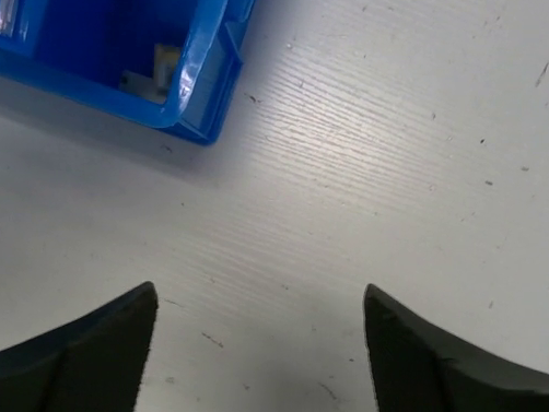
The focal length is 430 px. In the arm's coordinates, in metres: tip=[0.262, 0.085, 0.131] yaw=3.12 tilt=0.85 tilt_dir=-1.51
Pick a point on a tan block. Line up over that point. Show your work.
Tan block: pixel (162, 58)
Spot straight below the gripper: (285, 265)
Offset right in the picture ~ -0.072 m
Offset up in the picture ~ 0.121 m
Picture right, in the arm's axes = (cos(yaw), sin(yaw)) = (cos(3.12), sin(3.12)) = (-1.000, 0.022)
Picture up, in the arm's axes = (-sin(yaw), cos(yaw)) = (-0.022, -1.000)
Move = offset right * picture right + offset up * picture up = -0.072 * (-1.000, 0.022) + 0.121 * (-0.022, -1.000) = (0.069, -0.123) m
New position = tip + move = (0.262, 0.085) + (0.069, -0.123) = (0.331, -0.038) m
Distance to move = sqrt(0.069**2 + (-0.123)**2) = 0.141 m
Lined up already (within 0.02 m)? 0.141 >= 0.02, so no
